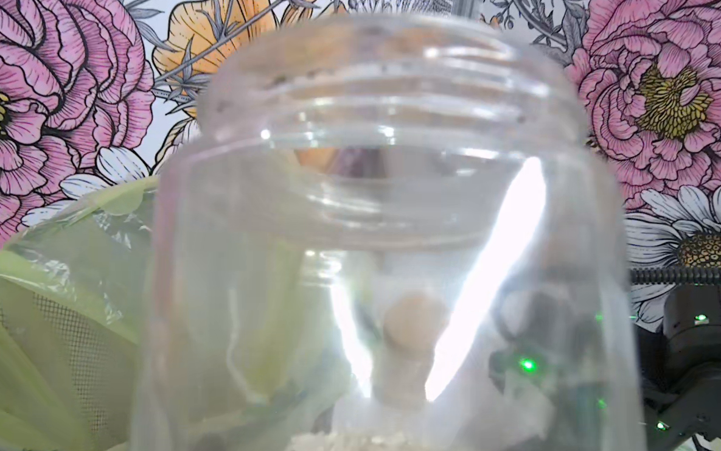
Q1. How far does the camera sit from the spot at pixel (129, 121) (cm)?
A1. around 49.8 centimetres

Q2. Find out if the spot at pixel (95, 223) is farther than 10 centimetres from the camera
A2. yes

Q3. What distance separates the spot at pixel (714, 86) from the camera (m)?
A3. around 0.515 metres

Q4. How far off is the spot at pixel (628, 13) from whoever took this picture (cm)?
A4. around 57.2 centimetres

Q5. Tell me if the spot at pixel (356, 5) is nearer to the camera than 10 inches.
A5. no

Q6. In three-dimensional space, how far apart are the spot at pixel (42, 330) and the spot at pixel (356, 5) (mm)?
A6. around 549 millimetres

